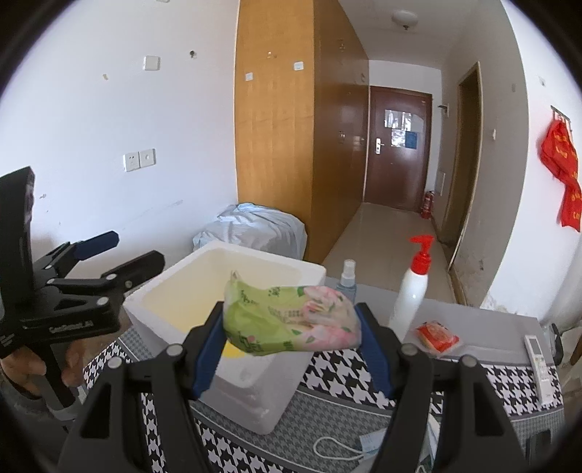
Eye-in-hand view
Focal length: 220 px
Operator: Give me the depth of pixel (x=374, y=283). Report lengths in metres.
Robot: Depth: 1.700 m.
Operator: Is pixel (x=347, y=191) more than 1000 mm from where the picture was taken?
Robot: Yes
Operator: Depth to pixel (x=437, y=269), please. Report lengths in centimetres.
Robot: That's 184.2 cm.
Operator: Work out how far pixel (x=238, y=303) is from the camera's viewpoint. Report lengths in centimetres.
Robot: 10.1 cm or so.
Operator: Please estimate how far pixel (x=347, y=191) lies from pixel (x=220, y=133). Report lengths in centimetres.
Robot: It comes to 152.9 cm.
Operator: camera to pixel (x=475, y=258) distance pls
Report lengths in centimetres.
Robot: Approximately 124.8 cm.
